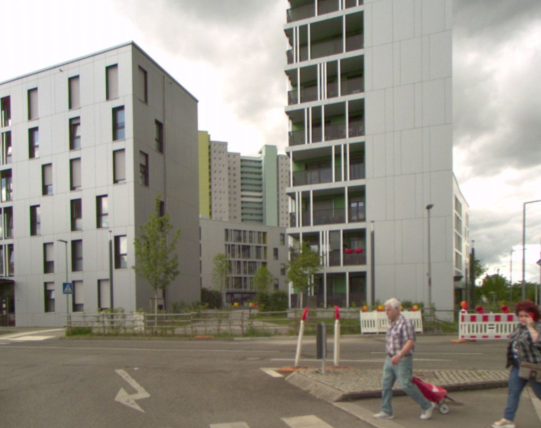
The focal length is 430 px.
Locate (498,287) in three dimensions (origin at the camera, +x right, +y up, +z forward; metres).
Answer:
(35.94, -12.00, 70.78)

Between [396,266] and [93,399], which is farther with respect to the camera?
[396,266]

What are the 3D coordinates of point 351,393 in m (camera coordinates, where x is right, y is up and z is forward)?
(1.44, -3.17, 7.33)

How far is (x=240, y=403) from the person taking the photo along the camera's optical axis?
7222 millimetres

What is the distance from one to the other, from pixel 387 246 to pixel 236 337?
43.6ft

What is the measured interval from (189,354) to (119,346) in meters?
4.74

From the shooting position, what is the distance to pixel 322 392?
7.44 m

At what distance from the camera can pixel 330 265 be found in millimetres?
29240

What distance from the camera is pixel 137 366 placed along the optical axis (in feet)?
38.6

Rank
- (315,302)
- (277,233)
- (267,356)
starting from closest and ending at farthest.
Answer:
(267,356) < (315,302) < (277,233)

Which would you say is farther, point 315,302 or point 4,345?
point 315,302

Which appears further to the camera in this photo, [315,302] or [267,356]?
[315,302]

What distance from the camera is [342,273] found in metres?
28.9

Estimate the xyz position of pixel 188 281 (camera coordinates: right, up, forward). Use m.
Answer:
(-6.57, -5.22, 33.03)

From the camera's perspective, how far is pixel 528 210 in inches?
1236

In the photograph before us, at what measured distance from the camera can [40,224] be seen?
30757 mm

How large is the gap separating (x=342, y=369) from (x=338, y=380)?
7.96ft

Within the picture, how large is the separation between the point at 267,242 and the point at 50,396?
7234cm

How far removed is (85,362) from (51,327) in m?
18.1

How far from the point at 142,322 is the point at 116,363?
12288 mm

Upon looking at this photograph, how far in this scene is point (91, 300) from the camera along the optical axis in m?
27.9

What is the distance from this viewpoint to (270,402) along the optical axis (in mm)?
7231

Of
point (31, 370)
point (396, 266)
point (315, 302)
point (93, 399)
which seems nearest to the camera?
point (93, 399)
